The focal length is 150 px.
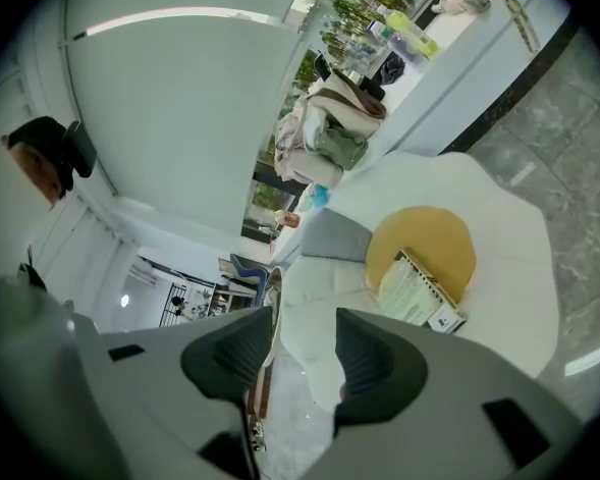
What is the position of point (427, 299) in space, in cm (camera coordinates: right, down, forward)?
(27.6, 13.2, 26.6)

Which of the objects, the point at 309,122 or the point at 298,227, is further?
the point at 298,227

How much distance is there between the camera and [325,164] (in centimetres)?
60.1

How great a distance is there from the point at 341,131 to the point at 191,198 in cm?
132.4

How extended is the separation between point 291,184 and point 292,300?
761 mm

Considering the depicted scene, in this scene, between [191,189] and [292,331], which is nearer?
[292,331]

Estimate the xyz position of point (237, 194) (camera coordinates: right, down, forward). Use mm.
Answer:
(-467, -341, 1084)

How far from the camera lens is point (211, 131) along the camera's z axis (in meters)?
0.67

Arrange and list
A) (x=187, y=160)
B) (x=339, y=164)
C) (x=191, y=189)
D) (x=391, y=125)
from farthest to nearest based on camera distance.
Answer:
(x=191, y=189), (x=187, y=160), (x=339, y=164), (x=391, y=125)

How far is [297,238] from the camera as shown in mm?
1152

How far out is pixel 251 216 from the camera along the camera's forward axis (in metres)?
1.82

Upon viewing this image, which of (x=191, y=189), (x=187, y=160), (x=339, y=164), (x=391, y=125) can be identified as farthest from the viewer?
(x=191, y=189)

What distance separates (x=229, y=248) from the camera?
163.4 centimetres

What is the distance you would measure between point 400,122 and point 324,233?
1.744 ft

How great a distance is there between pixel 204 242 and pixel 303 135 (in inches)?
60.61

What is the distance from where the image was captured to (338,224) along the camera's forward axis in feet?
2.17

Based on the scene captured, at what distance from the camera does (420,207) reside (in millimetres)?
390

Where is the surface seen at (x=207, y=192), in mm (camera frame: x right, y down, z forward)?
(-738, -374, 1090)

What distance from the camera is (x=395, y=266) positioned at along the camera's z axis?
401mm

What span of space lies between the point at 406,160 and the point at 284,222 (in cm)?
77.0

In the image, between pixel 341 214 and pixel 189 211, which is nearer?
pixel 341 214

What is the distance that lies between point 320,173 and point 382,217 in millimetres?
312

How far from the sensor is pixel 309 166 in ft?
1.98
